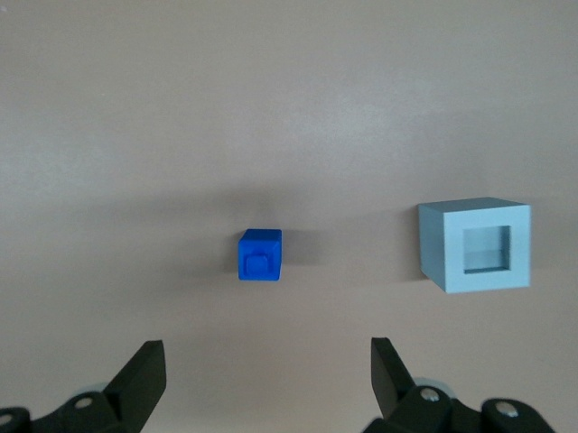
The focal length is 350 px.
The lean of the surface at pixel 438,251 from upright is 1°.
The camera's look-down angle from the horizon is 80°.
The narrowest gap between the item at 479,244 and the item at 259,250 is 16.9 centimeters.
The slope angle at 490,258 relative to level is 4°.
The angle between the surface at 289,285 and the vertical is 90°.
